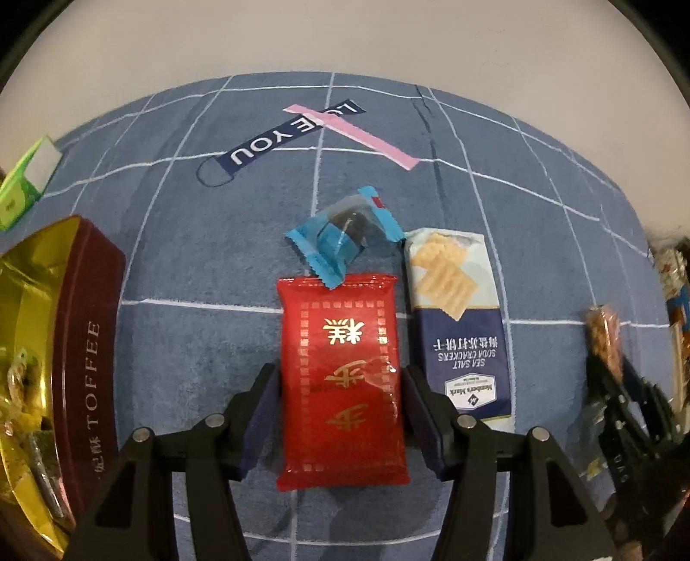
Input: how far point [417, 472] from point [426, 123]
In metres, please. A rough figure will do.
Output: Approximately 0.28 metres.
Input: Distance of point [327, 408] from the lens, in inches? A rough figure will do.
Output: Roughly 4 inches from the viewpoint.
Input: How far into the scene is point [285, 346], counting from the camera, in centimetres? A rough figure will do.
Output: Approximately 12 centimetres.
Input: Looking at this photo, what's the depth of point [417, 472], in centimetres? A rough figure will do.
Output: Estimated at 11 centimetres.
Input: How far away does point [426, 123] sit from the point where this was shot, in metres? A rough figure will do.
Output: Maybe 0.20 metres.
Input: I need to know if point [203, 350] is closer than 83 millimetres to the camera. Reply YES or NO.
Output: NO
